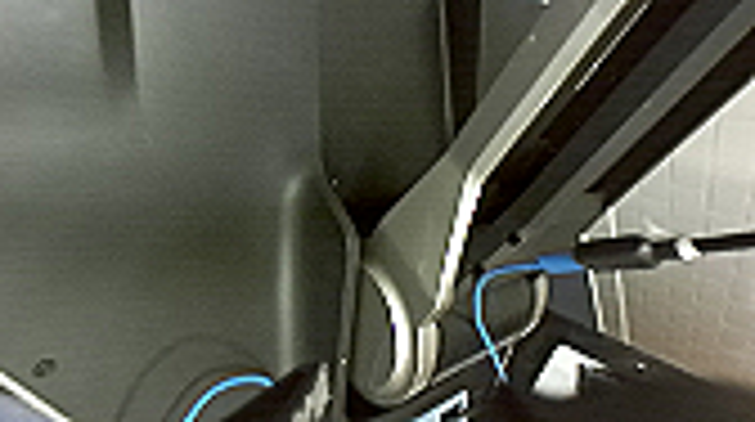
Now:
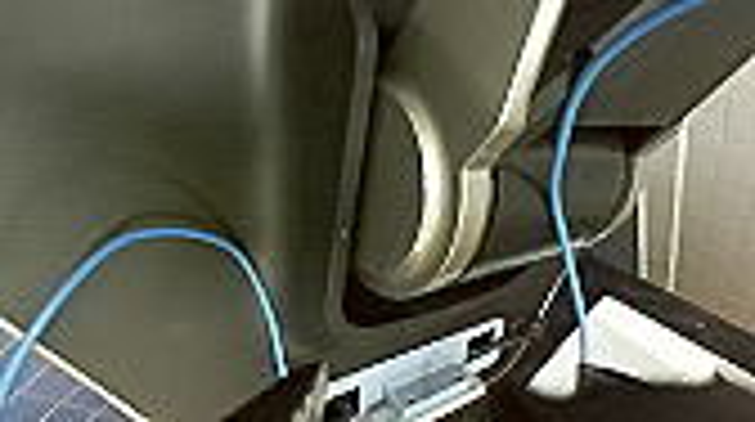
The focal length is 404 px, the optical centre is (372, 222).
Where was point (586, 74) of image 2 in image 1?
[480, 280]
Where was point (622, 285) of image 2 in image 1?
[573, 333]
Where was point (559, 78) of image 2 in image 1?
[468, 277]
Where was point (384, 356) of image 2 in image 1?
out of view
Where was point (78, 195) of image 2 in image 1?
[169, 364]
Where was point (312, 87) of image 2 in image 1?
[317, 269]
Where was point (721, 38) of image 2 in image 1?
[560, 234]
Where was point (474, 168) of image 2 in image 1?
[425, 327]
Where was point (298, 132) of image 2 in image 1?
[308, 295]
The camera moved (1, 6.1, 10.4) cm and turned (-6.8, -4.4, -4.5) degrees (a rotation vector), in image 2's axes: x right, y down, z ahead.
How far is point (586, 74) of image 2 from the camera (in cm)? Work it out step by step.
Same point in image 1: (480, 280)
Lens distortion: small
With the camera's turn undone = (480, 280) rotated by (6.8, 4.4, 4.5) degrees = (509, 242)
Shift in y = 242 - 74 = 168 px
Pixels from centre = 242 - 222 = 20 px
Depth = (focal length × move down - pixels from centre × move ahead) / shift = (404 × 6.1 - 20 × 10.4) / 168 = (2464.4 - 208) / 168 = 2256.4 / 168 = 13.4 cm
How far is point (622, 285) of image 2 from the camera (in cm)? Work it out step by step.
Same point in image 1: (573, 333)
Lens distortion: small
With the camera's turn undone = (573, 333) rotated by (6.8, 4.4, 4.5) degrees = (599, 303)
Shift in x = 599 - 622 = -23 px
Pixels from centre = 599 - 372 = 227 px
Depth = (focal length × move right - pixels from centre × move ahead) / shift = (404 × 1 - 227 × 10.4) / (-23) = (404 - 2360.8) / (-23) = -1956.8 / (-23) = 85.1 cm
